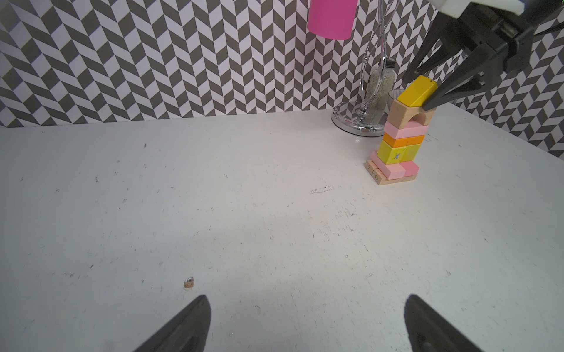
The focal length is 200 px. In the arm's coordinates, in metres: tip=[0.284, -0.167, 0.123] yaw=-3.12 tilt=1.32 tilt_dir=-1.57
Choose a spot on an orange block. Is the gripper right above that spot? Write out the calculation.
Orange block: at (402, 142)
Going straight down, the gripper lands: below the picture
Error right in the picture ≈ 0.163 m
Error up in the picture ≈ 0.248 m
Picture right, in the arm's axes = (cos(yaw), sin(yaw)) = (cos(-3.12), sin(-3.12)) = (-1.000, -0.022)
Picture up, in the arm's axes = (-sin(yaw), cos(yaw)) = (0.022, -1.000)
Move = error right × picture right + error up × picture up = 0.163 × (-1.000, -0.022) + 0.248 × (0.022, -1.000) = (-0.158, -0.252) m
Goal = tip + move = (0.284, -0.167) + (-0.158, -0.252) = (0.126, -0.419) m
Distance to move = √((-0.158)² + (-0.252)²) = 0.297 m
Lined up (within 0.02 m)? 0.297 ≥ 0.02, so no
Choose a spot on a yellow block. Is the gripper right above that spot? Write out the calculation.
Yellow block: at (421, 88)
Going straight down, the gripper lands: below the picture
Error right in the picture ≈ 0.165 m
Error up in the picture ≈ 0.258 m
Picture right, in the arm's axes = (cos(yaw), sin(yaw)) = (cos(-3.12), sin(-3.12)) = (-1.000, -0.022)
Picture up, in the arm's axes = (-sin(yaw), cos(yaw)) = (0.022, -1.000)
Move = error right × picture right + error up × picture up = 0.165 × (-1.000, -0.022) + 0.258 × (0.022, -1.000) = (-0.159, -0.262) m
Goal = tip + move = (0.284, -0.167) + (-0.159, -0.262) = (0.125, -0.429) m
Distance to move = √((-0.159)² + (-0.262)²) = 0.306 m
Lined up (within 0.02 m)? 0.306 ≥ 0.02, so no
